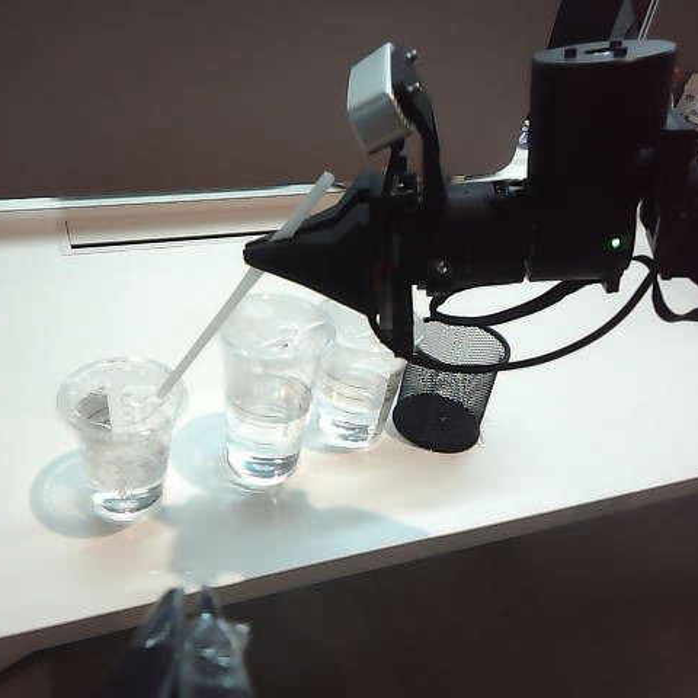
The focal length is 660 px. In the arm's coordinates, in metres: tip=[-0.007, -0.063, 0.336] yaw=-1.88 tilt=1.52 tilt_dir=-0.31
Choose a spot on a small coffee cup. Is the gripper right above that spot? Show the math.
Small coffee cup: at (124, 436)
Where the gripper would land: below the image
Offset right in the image ~ -0.077 m
Offset up in the image ~ 0.304 m
Image right, in the arm's axes = (cos(yaw), sin(yaw)) = (cos(-1.88), sin(-1.88)) = (-0.304, -0.953)
Image up, in the arm's axes = (-sin(yaw), cos(yaw)) = (0.953, -0.304)
Move = offset right * image right + offset up * image up = -0.077 * (-0.304, -0.953) + 0.304 * (0.953, -0.304) = (0.313, -0.019) m
Target = tip + move = (-0.007, -0.063) + (0.313, -0.019) = (0.306, -0.082) m
Length of the move = sqrt(0.313**2 + (-0.019)**2) = 0.314 m
Lined up (within 0.02 m)? 0.314 >= 0.02, so no
